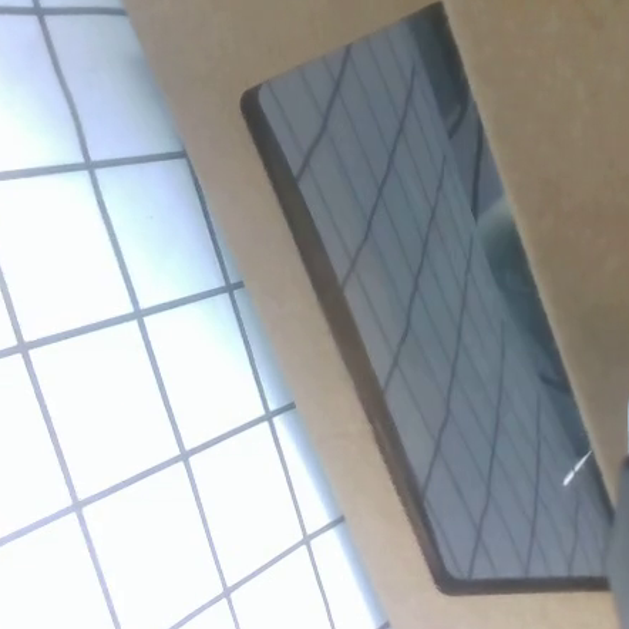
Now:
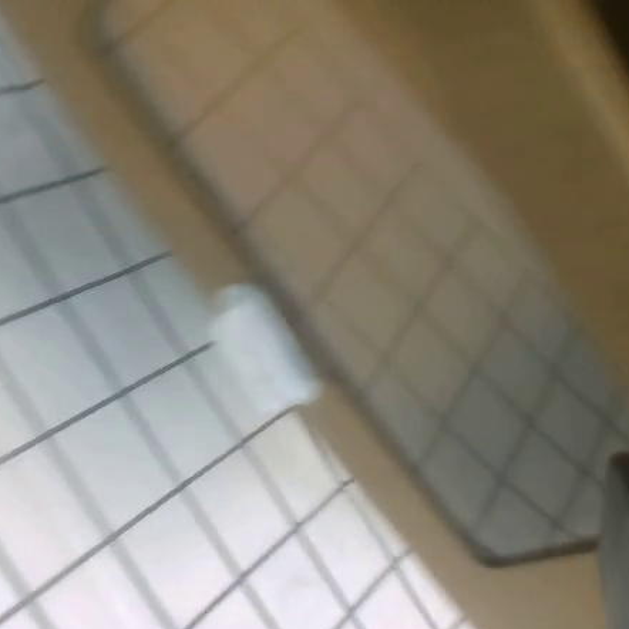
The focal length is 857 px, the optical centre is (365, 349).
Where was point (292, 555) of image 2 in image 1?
out of view
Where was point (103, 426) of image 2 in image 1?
[57, 543]
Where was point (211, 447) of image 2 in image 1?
[195, 585]
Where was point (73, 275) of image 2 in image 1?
[78, 307]
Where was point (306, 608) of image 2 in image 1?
out of view
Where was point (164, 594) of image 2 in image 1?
out of view
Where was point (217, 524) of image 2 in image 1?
out of view
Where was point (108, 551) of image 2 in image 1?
out of view
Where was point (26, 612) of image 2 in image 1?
out of view
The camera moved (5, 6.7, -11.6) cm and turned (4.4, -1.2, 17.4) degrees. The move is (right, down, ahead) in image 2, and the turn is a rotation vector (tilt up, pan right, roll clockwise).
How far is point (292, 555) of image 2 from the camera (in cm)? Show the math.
Same point in image 1: out of view, so can't triangulate
Depth by eye ≈ 40.0 cm
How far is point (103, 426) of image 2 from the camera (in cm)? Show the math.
Same point in image 1: (57, 543)
Lens distortion: small
With the camera's turn undone = (57, 543) rotated by (-4.4, 1.2, -17.4) degrees = (153, 694)
Shift in y = 694 - 426 = 268 px
Pixels from centre = 694 - 349 = 345 px
Depth = (focal length × move down - pixels from centre × move ahead) / shift = (857 × 6.7 - 345 × (-11.6)) / 268 = (5741.9 - (-4002)) / 268 = 9743.9 / 268 = 36.4 cm
